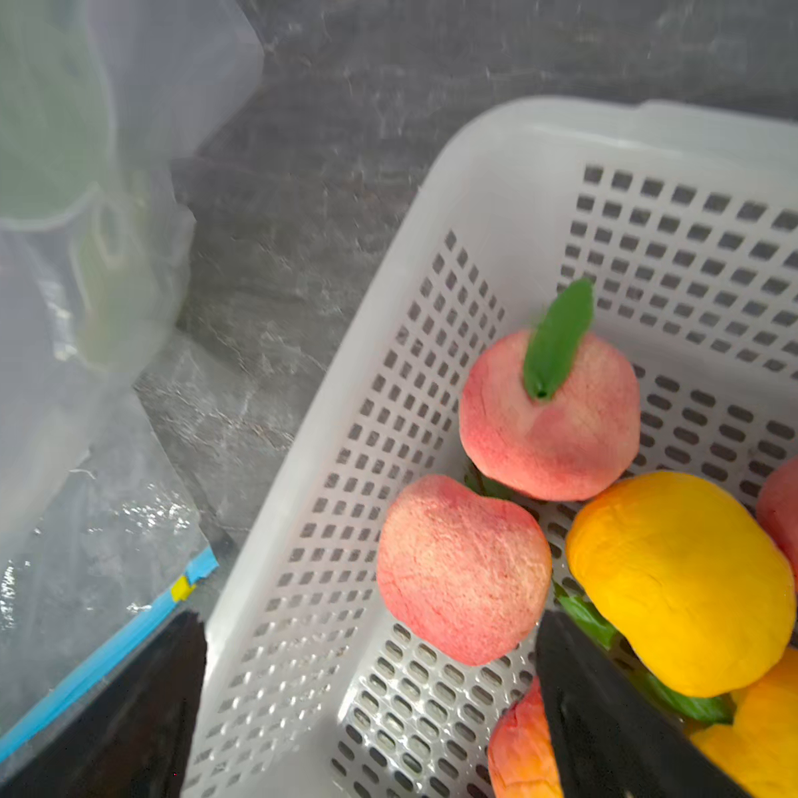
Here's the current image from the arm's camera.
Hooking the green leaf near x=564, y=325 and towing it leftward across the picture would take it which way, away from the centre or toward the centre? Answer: toward the centre
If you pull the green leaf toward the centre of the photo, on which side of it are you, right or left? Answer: left
